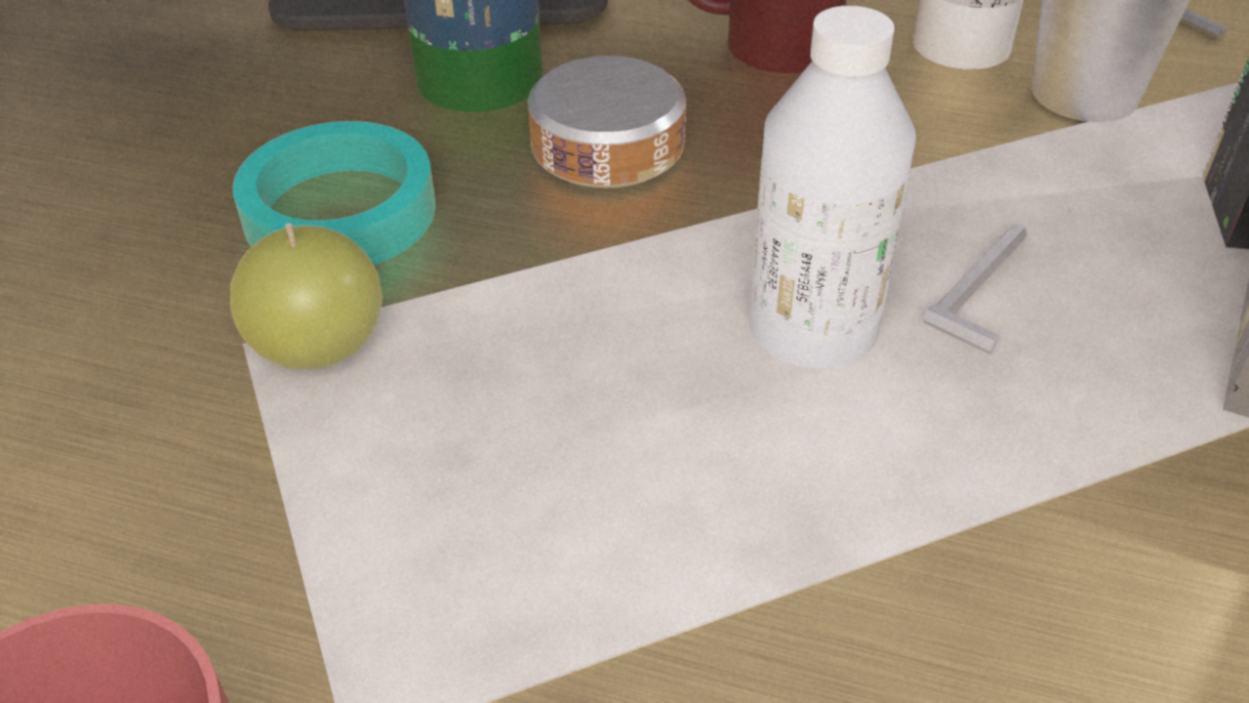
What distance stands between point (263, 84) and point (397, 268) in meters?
0.203

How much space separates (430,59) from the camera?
0.675 m

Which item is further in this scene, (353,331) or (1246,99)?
(1246,99)

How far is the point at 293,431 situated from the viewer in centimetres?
50.9

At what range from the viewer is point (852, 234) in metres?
0.482

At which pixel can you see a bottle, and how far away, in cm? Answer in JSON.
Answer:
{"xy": [831, 197], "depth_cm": 46.9}

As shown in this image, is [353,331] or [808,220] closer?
[808,220]

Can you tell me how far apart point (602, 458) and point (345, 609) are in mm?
120

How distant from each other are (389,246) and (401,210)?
1.9 centimetres

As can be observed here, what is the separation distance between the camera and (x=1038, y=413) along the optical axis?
1.680ft

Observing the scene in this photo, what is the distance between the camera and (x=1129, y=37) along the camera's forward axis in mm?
631

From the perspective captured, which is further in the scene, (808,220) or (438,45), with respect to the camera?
(438,45)

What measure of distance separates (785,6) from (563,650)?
418mm

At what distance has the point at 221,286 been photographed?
58.0cm

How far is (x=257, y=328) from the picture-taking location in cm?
50.1

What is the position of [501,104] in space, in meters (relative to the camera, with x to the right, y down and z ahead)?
(-0.072, -0.143, 0.691)

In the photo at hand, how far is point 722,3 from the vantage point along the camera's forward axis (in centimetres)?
73.2

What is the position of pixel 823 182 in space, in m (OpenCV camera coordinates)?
(0.078, -0.066, 0.465)
